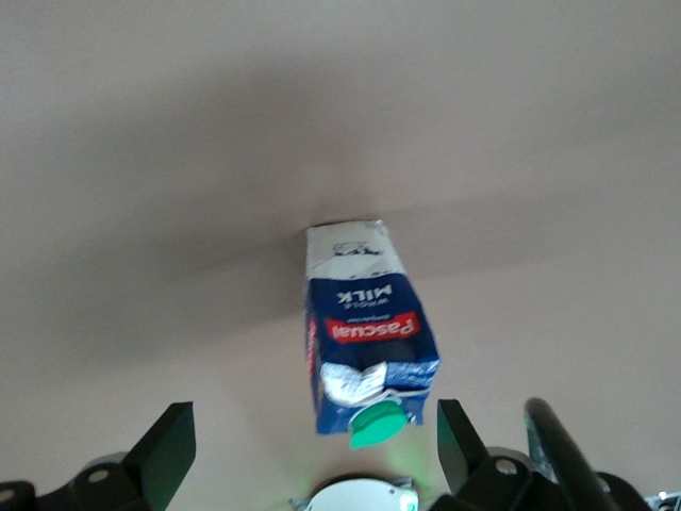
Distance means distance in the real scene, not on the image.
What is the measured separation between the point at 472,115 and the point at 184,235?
28.3 centimetres

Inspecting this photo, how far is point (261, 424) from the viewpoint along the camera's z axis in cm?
53.1

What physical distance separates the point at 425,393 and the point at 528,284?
27.4cm

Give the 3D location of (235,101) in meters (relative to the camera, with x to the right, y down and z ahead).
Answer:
(-0.087, -0.126, 0.332)

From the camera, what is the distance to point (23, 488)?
0.098 meters

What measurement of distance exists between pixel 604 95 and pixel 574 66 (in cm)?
4.1

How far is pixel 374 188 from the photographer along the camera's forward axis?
37.9 centimetres

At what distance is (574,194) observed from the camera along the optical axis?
1.291 ft

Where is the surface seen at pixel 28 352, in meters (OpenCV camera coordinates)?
(-0.346, 0.105, 0.448)

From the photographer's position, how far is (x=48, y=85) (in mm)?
317

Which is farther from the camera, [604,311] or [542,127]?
[604,311]

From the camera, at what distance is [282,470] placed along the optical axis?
585mm

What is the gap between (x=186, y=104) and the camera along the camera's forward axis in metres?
0.331

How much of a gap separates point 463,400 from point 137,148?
47.1 cm

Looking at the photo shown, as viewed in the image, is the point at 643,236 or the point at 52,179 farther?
the point at 643,236

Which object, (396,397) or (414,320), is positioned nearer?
(396,397)

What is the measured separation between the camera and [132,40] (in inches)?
12.05

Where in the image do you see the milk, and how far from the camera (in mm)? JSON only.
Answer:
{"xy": [367, 330], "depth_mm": 245}
